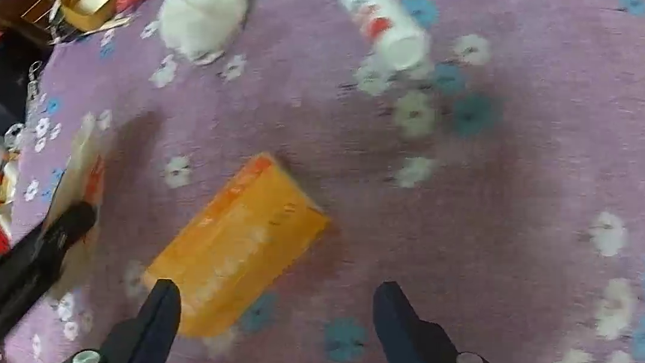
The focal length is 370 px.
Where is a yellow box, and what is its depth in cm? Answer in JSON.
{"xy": [260, 220], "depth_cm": 17.9}
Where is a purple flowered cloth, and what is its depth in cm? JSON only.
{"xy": [554, 185], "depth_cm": 13.7}
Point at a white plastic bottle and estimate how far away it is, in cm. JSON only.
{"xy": [397, 39], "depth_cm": 16.9}
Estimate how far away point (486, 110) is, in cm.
16.5
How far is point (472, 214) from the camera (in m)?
0.155
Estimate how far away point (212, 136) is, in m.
0.246
